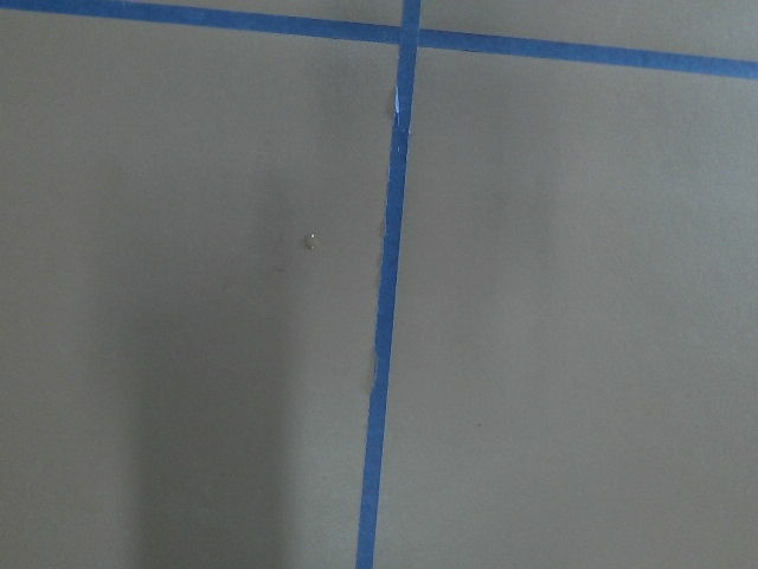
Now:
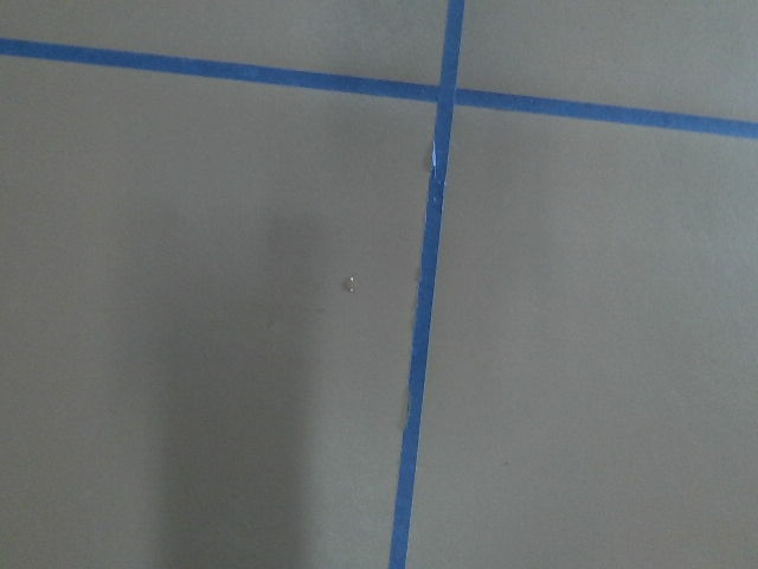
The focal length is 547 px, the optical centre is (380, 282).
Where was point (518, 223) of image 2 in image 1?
[487, 173]
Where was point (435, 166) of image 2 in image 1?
[398, 113]
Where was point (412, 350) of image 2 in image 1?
[378, 309]
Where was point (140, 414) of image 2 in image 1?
[93, 382]
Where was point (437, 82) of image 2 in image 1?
[399, 22]
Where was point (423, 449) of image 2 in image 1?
[391, 413]
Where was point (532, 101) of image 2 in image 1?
[501, 41]
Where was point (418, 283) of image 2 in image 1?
[383, 239]
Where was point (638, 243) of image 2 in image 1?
[616, 192]
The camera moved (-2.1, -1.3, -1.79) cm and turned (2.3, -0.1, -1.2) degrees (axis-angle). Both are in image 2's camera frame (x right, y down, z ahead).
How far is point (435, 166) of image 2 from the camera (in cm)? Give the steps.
In image 1: (398, 113)
Lens distortion: small
Corrected for the turn = (398, 113) rotated by (-2.3, 0.1, 1.2) degrees = (402, 137)
Shift in x = 402 − 435 = -33 px
Pixels from centre = 402 − 380 = 22 px
Depth = (focal length × move right − pixels from centre × move ahead) ÷ shift = (547 × (-2.1) − 22 × (-1.79)) ÷ (-33) = (-1148.7 − (-39.38)) ÷ (-33) = -1109.32 ÷ (-33) = 33.6 cm
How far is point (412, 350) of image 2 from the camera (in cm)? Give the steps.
In image 1: (378, 309)
Lens distortion: small
Corrected for the turn = (378, 309) rotated by (-2.3, 0.1, 1.2) degrees = (378, 331)
Shift in x = 378 − 412 = -34 px
Pixels from centre = 378 − 380 = -2 px
Depth = (focal length × move right − pixels from centre × move ahead) ÷ shift = (547 × (-2.1) − (-2) × (-1.79)) ÷ (-34) = (-1148.7 − 3.58) ÷ (-34) = -1152.28 ÷ (-34) = 33.9 cm
